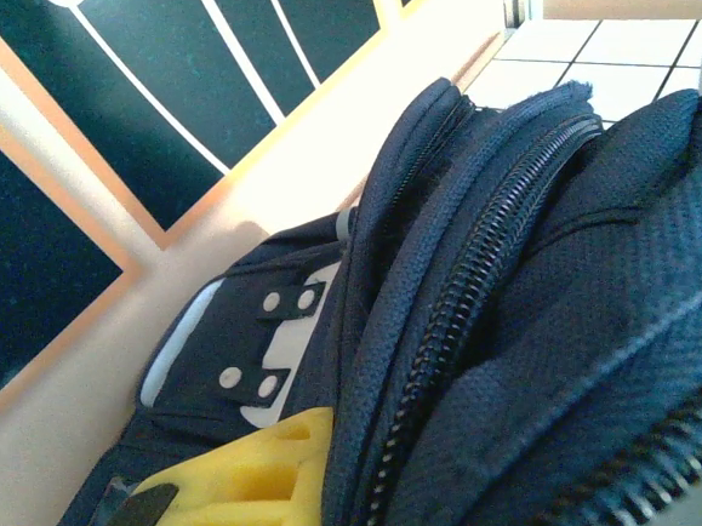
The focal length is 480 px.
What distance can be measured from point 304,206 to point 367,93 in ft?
0.461

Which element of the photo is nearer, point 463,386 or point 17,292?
point 463,386

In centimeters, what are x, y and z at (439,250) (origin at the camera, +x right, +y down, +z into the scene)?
(1.5, -0.2, 8.2)

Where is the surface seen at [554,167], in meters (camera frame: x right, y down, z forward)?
(0.037, -0.017, 0.087)

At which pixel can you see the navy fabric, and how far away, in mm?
(568,333), 56 mm

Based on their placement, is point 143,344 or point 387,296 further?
point 143,344

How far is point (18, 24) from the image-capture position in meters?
0.267

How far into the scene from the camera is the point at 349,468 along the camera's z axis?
0.068 metres

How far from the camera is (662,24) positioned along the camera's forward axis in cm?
54.1

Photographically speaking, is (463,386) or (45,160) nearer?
(463,386)

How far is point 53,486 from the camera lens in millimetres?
355

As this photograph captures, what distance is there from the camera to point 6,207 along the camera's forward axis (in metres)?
0.287

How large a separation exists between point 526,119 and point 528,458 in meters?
0.068

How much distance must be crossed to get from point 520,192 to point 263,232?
38.1 centimetres

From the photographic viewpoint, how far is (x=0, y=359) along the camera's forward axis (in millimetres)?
308

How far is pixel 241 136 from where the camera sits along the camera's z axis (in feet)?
1.324

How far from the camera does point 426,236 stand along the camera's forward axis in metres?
0.083

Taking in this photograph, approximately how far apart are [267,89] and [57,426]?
1.021 feet
